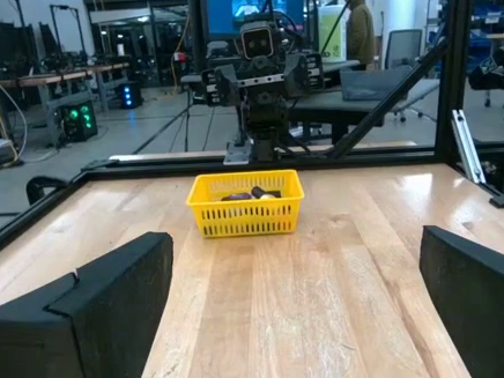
Compared with the jaws, the yellow bin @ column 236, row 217 is off to the left.
Counting only the direction the gripper points, the yellow bin is ahead of the jaw tips by 0.34 m.
